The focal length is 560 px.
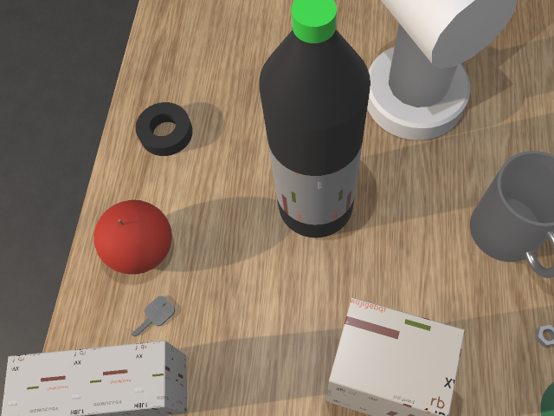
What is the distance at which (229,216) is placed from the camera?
651 mm

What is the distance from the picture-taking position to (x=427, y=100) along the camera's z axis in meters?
0.640

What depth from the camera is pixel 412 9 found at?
51.5 centimetres

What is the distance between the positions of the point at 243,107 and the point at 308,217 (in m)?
0.204

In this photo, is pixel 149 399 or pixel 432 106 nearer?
pixel 149 399

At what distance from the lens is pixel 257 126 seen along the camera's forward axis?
69.8 centimetres

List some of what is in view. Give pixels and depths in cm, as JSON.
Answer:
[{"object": "nut", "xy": [551, 332], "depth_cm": 56.6}, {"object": "box", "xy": [98, 381], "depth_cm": 49.8}, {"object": "mug", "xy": [532, 198], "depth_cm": 60.8}]

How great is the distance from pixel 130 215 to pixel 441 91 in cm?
37.3

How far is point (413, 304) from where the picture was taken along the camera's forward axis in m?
0.594

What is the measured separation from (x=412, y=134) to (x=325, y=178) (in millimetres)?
211

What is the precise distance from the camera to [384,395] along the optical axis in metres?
0.397

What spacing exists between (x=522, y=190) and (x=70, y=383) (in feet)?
1.635

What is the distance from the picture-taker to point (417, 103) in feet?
2.118

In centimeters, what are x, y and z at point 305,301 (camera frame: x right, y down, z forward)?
(3.1, 10.1, 60.4)

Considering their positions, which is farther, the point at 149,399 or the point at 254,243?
the point at 254,243

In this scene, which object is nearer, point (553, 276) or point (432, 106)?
point (553, 276)

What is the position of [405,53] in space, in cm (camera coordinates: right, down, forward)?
(13.7, -16.5, 58.7)

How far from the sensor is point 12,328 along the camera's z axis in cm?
143.6
